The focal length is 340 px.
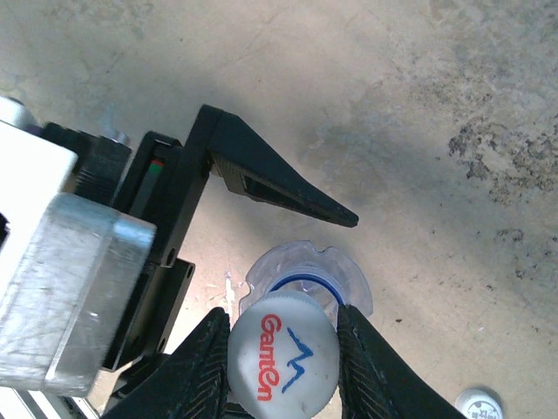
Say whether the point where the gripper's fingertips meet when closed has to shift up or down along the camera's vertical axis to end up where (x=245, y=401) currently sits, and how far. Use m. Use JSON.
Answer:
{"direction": "down", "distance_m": 0.017}

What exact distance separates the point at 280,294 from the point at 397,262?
0.217m

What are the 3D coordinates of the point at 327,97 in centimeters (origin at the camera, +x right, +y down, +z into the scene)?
(4.5, -10.3, 32.0)

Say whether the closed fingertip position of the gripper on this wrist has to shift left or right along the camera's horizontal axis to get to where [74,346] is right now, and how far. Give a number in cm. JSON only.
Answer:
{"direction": "left", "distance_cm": 4.4}

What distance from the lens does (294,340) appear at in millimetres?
90

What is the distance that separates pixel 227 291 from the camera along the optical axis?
29.8cm

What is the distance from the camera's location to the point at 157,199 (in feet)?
0.450

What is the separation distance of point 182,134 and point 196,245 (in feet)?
0.353

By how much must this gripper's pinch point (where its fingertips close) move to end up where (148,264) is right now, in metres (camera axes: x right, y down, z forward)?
(-0.052, -0.010, 0.037)

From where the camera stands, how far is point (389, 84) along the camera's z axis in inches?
12.42

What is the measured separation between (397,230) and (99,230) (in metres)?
0.260

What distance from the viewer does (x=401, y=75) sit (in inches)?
12.42

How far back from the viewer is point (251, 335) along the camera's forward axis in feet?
0.296

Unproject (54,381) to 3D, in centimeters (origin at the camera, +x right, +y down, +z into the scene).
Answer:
(-4.6, 3.6, 7.0)

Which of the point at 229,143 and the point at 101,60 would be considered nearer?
the point at 229,143

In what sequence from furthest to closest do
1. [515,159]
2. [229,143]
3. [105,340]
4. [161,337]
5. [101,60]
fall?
1. [101,60]
2. [515,159]
3. [161,337]
4. [229,143]
5. [105,340]

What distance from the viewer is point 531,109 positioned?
298mm

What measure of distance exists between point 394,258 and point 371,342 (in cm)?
23.3

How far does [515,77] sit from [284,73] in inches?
8.24

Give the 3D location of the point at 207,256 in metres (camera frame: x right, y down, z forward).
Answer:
(-0.064, 0.043, 0.305)

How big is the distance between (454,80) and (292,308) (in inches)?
11.95

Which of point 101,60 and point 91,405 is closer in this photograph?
point 91,405

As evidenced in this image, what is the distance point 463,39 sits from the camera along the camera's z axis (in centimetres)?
31.5

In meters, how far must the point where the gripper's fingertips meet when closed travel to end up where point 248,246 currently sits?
0.210

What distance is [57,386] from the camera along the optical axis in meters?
0.071

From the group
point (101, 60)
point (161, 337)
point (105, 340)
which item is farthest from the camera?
point (101, 60)

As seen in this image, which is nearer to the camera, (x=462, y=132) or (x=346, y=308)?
(x=346, y=308)
